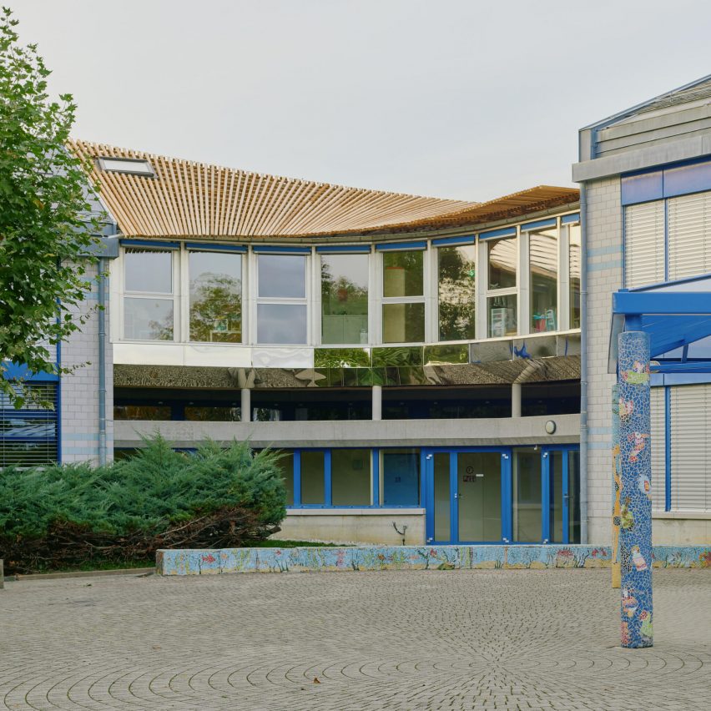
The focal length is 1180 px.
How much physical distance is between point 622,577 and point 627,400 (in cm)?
151

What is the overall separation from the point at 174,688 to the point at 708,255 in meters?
16.4

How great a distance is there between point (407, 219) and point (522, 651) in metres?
21.7

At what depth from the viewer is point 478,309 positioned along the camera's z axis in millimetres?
28859

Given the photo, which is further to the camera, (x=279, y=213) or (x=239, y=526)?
(x=279, y=213)

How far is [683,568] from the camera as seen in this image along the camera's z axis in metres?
18.9

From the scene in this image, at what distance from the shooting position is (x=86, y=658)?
32.6 feet

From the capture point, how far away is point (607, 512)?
23.4 metres

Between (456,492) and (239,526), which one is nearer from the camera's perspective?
(239,526)

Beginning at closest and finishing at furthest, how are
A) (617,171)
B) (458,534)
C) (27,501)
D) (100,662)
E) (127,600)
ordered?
(100,662), (127,600), (27,501), (617,171), (458,534)

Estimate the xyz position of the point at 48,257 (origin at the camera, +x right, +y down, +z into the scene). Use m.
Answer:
(-4.44, -1.42, 17.00)

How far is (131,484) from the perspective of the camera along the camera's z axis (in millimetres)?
19812

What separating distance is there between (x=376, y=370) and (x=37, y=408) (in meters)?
9.48

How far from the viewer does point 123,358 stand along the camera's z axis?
2914 cm

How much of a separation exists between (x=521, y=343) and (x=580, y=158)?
531cm

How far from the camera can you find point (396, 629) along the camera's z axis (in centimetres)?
1163

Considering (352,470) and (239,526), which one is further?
(352,470)

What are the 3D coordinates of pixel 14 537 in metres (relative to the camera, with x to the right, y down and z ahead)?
(-5.17, 2.75, 17.83)

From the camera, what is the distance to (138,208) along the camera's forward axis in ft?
102

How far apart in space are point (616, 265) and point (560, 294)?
3102mm

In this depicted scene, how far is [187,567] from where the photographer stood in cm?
1778

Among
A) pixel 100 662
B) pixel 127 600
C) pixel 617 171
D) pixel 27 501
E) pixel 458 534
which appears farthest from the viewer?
pixel 458 534

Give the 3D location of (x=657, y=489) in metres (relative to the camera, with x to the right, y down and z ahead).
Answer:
(5.78, 2.57, 22.53)
